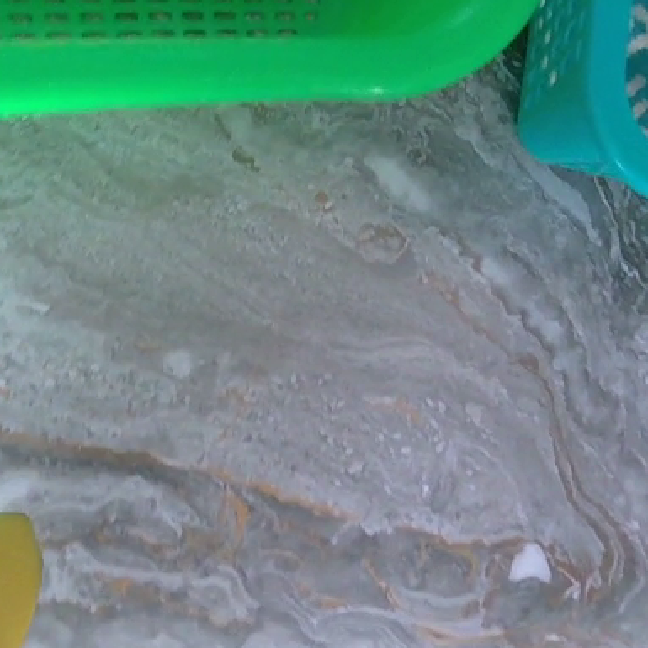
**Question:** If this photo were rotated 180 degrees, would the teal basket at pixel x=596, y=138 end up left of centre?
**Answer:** Yes

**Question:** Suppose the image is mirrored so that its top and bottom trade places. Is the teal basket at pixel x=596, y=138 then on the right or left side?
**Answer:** Right

